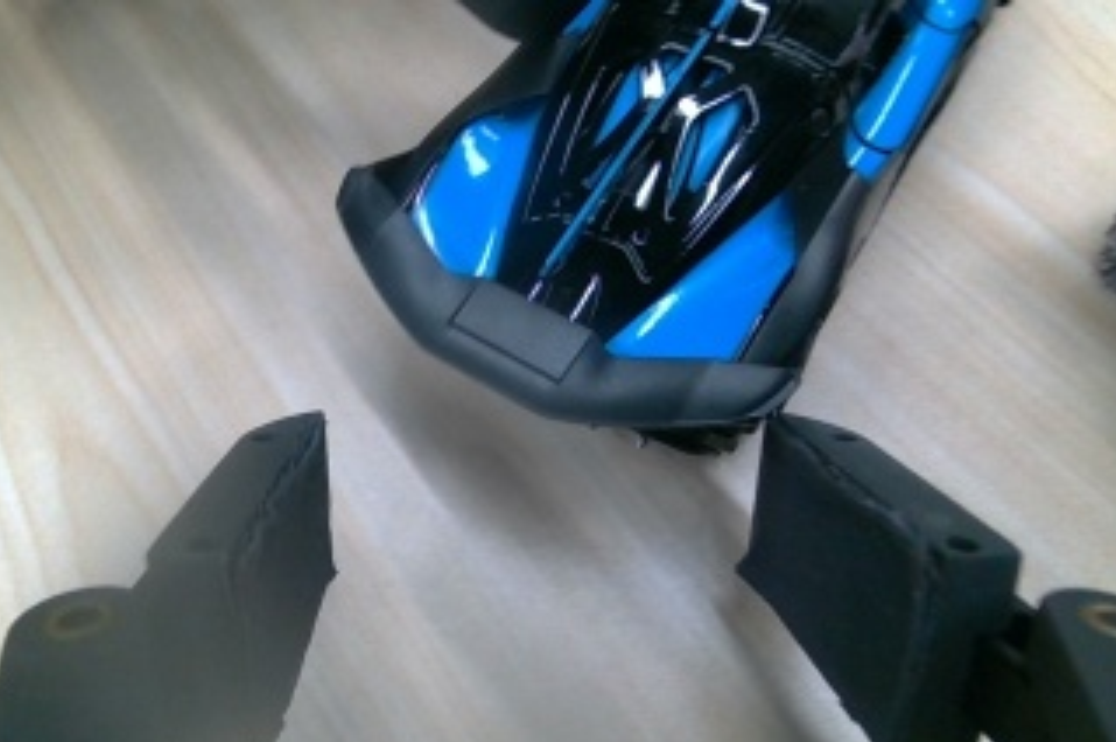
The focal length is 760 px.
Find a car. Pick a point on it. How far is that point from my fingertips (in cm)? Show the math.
Where the fingertips would meet: pixel (534, 463), depth ≈ 11.2 cm
Car: pixel (606, 236), depth ≈ 10.6 cm
Forward = object depth − fingertip depth = 10.6 − 11.2 = -0.6 cm
Right of the fingertips ≈ 1.0 cm
Down from the fingertips ≈ -3.2 cm
Total distance = √(forward² + right² + down²) = √((-0.6)² + 1.0² + (-3.2)²) = 3.4 cm
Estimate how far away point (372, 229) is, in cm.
10.8
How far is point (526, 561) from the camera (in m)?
0.12
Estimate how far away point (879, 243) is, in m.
0.13
